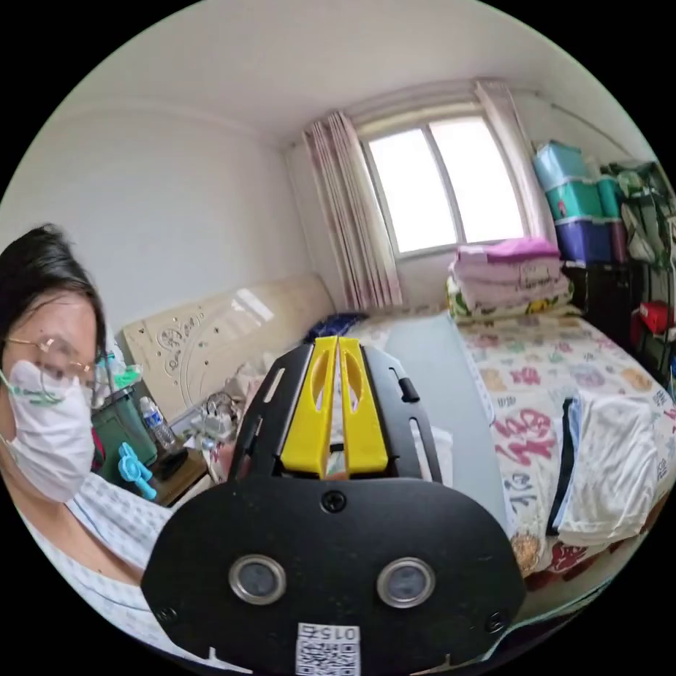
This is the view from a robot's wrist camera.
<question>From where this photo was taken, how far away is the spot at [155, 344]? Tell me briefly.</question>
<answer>I'd estimate 97 centimeters.</answer>
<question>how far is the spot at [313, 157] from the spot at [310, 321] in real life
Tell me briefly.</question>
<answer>About 202 centimeters, straight-line.</answer>
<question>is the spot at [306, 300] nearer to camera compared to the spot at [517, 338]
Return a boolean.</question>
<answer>false</answer>
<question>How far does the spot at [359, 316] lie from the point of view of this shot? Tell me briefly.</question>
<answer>I'd estimate 234 centimeters.</answer>
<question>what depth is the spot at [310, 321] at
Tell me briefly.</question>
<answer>About 223 centimeters.</answer>
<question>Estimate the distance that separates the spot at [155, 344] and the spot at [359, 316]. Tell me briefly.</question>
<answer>~195 centimeters</answer>
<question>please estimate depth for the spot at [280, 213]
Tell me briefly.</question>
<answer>Maybe 213 centimeters.</answer>
